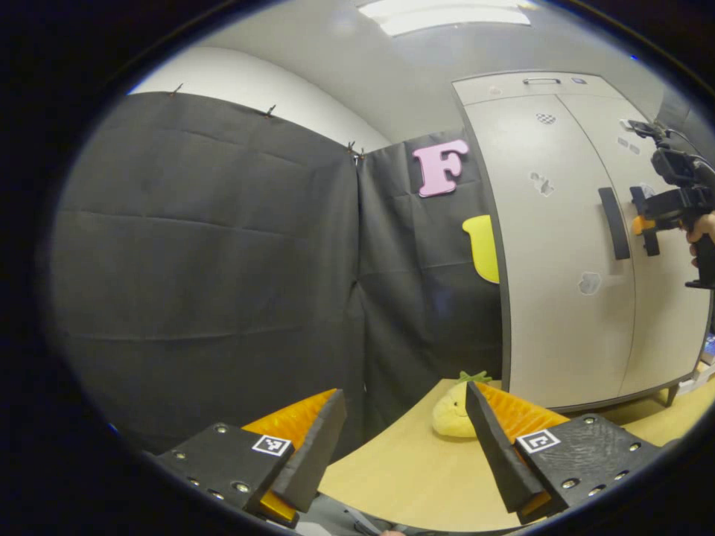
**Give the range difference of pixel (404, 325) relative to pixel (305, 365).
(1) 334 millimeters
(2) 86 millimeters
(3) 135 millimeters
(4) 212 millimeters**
(4) 212 millimeters

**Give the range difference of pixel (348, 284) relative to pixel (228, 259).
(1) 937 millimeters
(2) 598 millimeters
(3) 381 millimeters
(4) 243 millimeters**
(3) 381 millimeters

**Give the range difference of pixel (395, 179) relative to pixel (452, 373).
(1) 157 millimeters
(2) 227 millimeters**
(2) 227 millimeters

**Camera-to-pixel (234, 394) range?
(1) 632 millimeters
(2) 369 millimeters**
(1) 632 millimeters

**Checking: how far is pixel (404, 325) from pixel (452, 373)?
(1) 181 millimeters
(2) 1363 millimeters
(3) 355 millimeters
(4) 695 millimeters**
(3) 355 millimeters

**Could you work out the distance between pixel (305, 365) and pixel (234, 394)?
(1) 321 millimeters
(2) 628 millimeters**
(1) 321 millimeters

